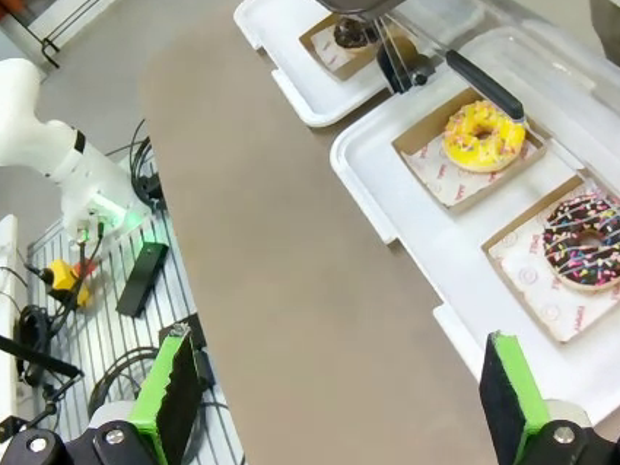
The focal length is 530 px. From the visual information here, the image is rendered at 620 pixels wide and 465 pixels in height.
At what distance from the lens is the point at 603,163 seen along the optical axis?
489 millimetres

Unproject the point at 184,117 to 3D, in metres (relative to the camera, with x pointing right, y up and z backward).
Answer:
(-0.226, 0.205, -0.916)

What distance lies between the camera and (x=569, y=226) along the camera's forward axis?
0.451 meters

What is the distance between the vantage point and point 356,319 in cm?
56.2

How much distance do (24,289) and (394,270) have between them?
3.367 ft

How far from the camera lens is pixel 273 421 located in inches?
21.52

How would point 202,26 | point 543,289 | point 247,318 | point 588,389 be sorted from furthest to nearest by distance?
point 202,26 → point 247,318 → point 543,289 → point 588,389

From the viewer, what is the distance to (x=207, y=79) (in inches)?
37.16

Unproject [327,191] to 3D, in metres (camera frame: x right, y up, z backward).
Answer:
(0.022, 0.052, -0.670)

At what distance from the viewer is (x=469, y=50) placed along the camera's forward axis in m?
0.642

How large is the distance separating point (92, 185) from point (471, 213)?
770 mm

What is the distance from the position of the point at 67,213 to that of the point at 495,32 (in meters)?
0.885

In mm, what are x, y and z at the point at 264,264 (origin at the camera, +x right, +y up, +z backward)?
(-57, -41, -662)

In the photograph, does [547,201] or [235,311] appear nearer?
[547,201]

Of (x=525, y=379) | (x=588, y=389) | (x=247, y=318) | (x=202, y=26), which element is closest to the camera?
(x=525, y=379)

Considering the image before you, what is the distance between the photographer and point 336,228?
636mm

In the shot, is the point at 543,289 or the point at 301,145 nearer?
the point at 543,289

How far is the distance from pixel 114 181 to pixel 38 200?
1.815 m

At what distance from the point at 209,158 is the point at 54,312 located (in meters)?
0.529

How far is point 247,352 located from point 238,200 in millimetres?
230

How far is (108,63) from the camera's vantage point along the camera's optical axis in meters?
2.897

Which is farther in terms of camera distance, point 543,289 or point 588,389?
point 543,289

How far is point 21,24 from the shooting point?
122.48 inches
